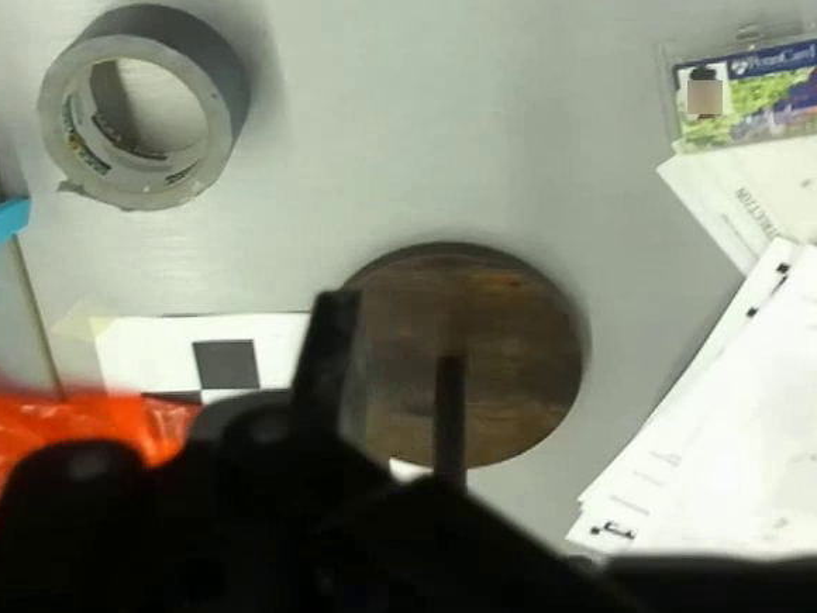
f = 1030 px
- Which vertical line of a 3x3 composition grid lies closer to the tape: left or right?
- left
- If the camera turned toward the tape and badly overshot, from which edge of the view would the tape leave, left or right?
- right
